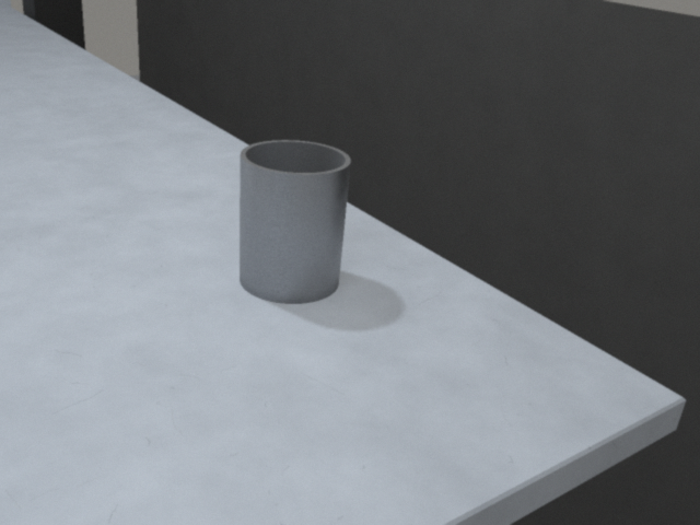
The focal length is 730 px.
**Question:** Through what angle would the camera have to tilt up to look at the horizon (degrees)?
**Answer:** 26

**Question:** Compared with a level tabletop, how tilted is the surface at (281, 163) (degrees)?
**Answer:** 90

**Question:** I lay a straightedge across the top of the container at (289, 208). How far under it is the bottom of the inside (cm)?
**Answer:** 10.7

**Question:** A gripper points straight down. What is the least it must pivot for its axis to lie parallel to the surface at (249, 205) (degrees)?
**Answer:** 1

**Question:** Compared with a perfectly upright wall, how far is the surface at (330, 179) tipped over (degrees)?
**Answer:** 0

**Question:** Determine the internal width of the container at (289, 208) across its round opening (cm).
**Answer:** 8.0

